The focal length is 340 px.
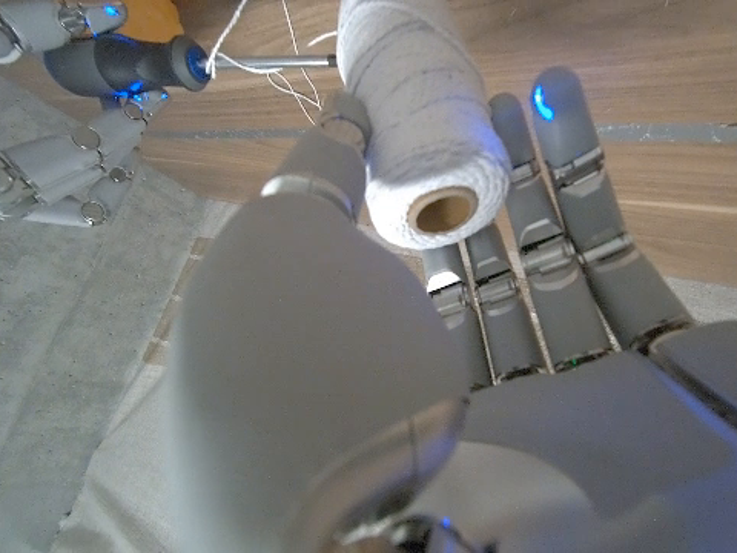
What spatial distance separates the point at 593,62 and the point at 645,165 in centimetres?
11.2

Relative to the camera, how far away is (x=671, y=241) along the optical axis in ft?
1.107

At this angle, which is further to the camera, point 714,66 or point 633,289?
point 714,66

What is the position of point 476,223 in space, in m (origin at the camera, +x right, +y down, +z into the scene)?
(0.039, -0.017, 0.119)

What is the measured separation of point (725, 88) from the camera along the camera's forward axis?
0.188m

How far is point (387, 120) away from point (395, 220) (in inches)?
1.15

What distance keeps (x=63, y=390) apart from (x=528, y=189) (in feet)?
3.518

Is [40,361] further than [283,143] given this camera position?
Yes

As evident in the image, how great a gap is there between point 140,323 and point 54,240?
9.33 inches

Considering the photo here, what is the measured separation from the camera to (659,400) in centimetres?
5.3

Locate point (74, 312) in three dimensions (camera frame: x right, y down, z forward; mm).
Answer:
(-642, 77, 856)

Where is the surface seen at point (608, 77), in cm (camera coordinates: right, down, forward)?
(16.5, -12.6, 21.7)

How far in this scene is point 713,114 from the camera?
0.204m

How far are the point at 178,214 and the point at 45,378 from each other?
43.4cm

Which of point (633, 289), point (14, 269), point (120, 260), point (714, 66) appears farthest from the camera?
point (120, 260)

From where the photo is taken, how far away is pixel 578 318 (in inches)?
3.69

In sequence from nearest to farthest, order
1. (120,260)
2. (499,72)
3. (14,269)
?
(499,72), (14,269), (120,260)

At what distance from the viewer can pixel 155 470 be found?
76.1 cm

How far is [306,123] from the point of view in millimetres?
435

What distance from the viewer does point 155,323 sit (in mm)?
978

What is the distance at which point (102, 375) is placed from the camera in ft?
2.966

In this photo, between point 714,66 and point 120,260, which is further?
point 120,260
